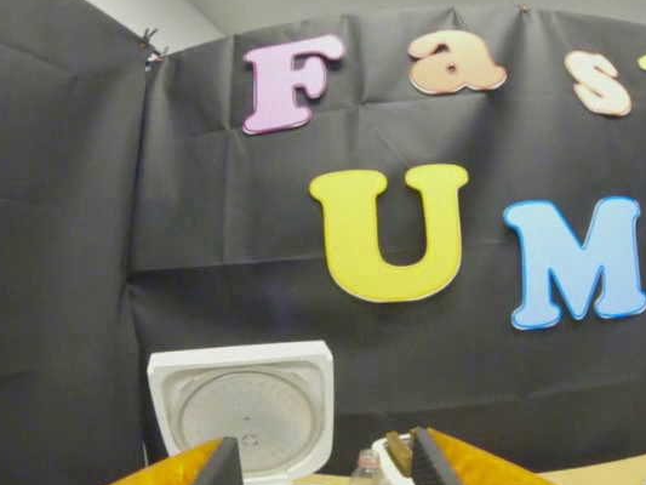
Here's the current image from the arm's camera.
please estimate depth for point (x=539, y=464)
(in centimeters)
69.1 centimeters
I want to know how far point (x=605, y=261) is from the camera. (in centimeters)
72.5 centimeters
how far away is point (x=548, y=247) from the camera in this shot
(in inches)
30.4 inches
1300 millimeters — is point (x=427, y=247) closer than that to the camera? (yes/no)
yes
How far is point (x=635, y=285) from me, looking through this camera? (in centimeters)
69.0 centimeters
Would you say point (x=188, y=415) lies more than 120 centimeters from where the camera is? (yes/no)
no
